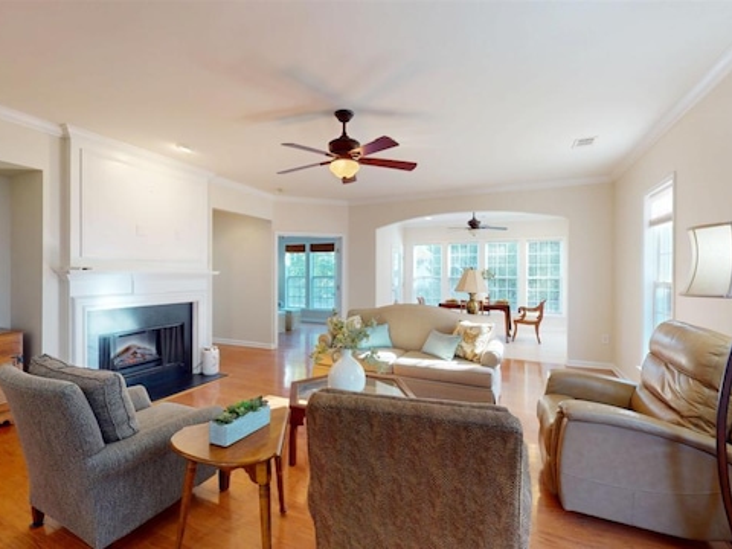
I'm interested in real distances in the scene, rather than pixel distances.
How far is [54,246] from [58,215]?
0.30 m

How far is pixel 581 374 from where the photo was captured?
2.95 meters

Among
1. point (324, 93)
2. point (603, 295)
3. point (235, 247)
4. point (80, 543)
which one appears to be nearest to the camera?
point (80, 543)

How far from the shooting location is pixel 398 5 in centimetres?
196

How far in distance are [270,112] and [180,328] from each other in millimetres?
3102

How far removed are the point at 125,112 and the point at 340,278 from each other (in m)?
4.57

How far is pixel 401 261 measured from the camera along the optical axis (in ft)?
32.4

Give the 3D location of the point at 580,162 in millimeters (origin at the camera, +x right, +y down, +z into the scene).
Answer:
(2548, -1344, 4846)

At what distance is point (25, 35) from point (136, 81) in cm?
64

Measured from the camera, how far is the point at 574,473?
2.12 meters

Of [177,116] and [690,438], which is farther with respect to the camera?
[177,116]

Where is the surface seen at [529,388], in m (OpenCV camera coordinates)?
(1.88, 1.31, 4.64)

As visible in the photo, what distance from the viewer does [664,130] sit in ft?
11.9

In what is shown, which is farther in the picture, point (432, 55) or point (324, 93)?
point (324, 93)

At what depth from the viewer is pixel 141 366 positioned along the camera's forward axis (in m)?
4.40

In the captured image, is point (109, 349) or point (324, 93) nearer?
point (324, 93)

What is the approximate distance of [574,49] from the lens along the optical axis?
2397 millimetres

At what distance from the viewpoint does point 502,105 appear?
3.17 meters

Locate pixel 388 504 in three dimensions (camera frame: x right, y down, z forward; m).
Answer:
(0.07, 0.77, 1.32)

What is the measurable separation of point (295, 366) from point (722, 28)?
5.11m

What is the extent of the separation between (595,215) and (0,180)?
699 centimetres

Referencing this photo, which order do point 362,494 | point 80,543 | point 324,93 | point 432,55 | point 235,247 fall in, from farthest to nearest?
point 235,247
point 324,93
point 432,55
point 80,543
point 362,494

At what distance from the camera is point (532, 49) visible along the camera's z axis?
2.38 meters
